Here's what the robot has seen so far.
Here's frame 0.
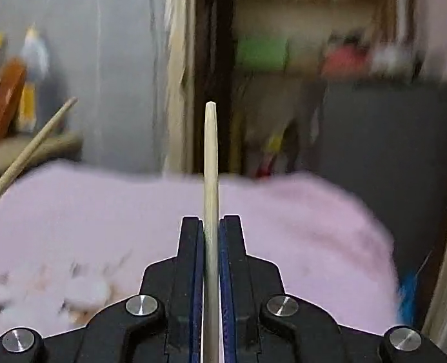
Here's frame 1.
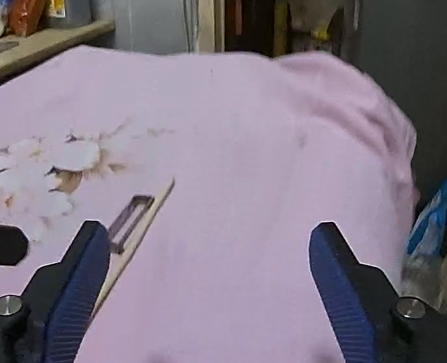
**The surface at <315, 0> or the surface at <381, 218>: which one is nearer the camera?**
surface at <381, 218>

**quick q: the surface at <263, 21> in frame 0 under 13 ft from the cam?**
yes

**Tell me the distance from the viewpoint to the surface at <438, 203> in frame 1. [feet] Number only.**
3.6

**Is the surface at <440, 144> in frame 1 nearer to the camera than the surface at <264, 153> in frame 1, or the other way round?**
surface at <264, 153> in frame 1

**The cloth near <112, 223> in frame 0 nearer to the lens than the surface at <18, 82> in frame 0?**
yes

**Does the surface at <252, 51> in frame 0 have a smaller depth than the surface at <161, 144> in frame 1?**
no

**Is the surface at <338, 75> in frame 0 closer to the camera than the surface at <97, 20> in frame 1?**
no

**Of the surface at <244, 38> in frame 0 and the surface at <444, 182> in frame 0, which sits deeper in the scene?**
surface at <244, 38> in frame 0

